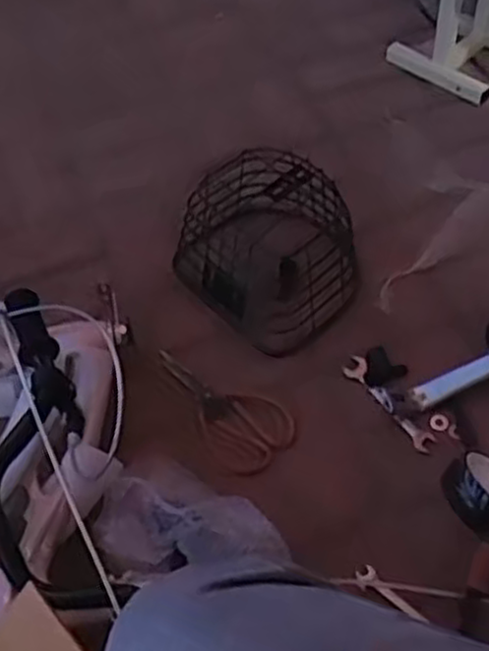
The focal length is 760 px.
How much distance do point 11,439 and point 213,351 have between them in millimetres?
292

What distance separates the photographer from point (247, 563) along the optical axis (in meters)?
0.40

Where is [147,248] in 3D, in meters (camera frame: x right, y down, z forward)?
(-0.143, -0.114, 1.132)

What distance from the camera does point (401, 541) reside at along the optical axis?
2.732 feet

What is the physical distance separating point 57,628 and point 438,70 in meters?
1.09

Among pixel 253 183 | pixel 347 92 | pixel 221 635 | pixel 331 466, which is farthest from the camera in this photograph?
pixel 347 92

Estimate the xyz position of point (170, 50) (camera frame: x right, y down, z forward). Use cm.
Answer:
(-12.6, -47.3, 131.9)

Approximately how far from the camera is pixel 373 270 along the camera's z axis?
3.348 feet

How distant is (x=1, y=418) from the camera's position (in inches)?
36.62

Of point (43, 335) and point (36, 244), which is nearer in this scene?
point (43, 335)

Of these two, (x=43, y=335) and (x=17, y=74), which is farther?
(x=17, y=74)

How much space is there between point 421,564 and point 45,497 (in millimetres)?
412

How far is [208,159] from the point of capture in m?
1.18

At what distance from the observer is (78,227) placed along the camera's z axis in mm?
1141

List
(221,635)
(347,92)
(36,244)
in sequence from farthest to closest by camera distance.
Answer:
(347,92)
(36,244)
(221,635)

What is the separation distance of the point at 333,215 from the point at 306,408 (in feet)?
0.88

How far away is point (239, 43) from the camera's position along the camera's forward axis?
1.36m

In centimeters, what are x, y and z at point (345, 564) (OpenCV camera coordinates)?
(11.0, 25.8, 81.4)

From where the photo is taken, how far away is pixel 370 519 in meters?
0.85

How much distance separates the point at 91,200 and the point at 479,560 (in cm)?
73.8

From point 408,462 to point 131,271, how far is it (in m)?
0.46

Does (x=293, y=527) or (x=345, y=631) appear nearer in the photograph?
(x=345, y=631)

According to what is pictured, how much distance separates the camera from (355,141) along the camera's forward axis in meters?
1.18
